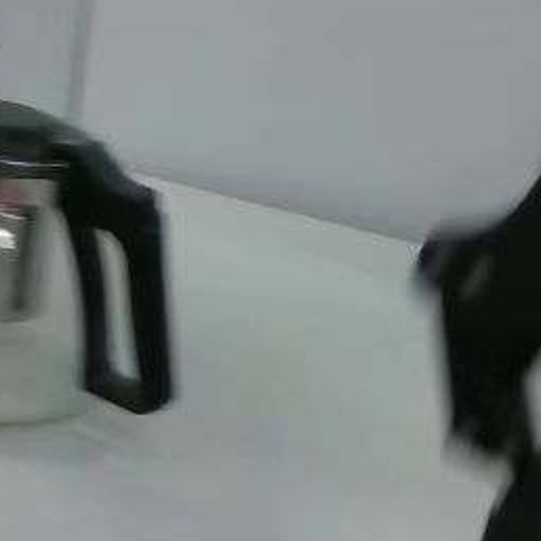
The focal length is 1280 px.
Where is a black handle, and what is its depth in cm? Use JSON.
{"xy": [97, 196], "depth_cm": 50.0}
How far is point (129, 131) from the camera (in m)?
0.95
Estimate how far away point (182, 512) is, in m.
0.50
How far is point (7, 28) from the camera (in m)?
0.86
